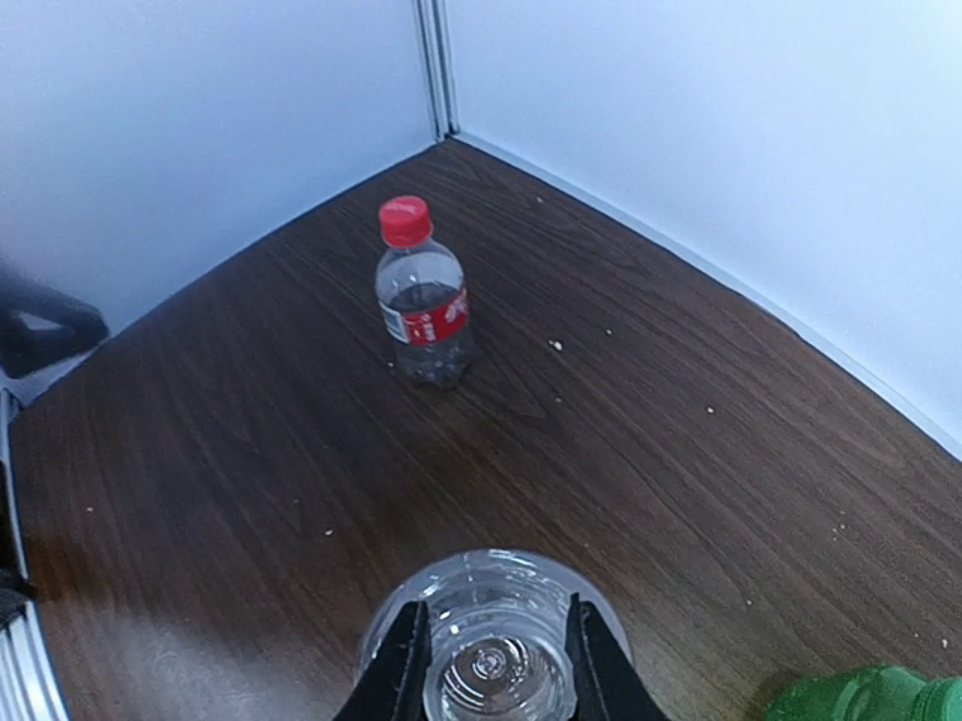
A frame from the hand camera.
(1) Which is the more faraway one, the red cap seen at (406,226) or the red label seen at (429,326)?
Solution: red label
